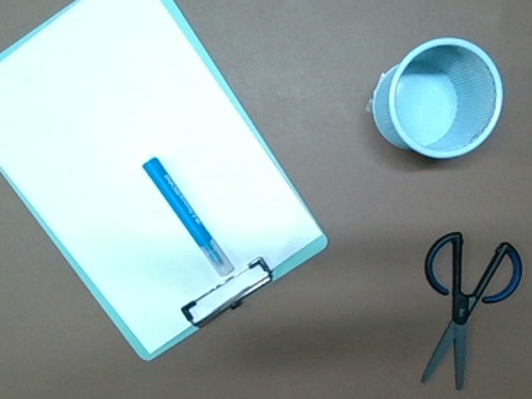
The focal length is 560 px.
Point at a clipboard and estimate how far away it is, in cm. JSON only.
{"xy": [112, 87], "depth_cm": 51.2}
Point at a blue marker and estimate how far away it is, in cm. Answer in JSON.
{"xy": [154, 167], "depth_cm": 51.5}
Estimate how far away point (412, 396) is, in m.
0.59
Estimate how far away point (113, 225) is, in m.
0.54
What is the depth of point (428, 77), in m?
0.52
